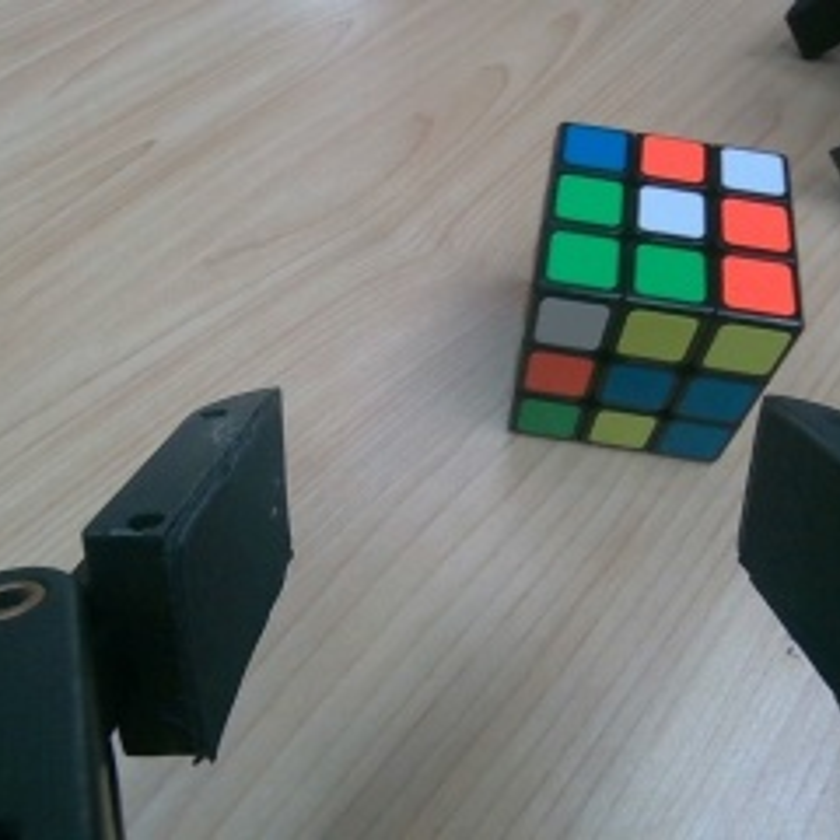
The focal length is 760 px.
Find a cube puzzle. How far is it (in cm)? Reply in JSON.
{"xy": [666, 306], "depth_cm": 15.5}
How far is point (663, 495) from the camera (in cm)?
19.4
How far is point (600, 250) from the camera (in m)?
0.161
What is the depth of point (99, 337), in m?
0.215
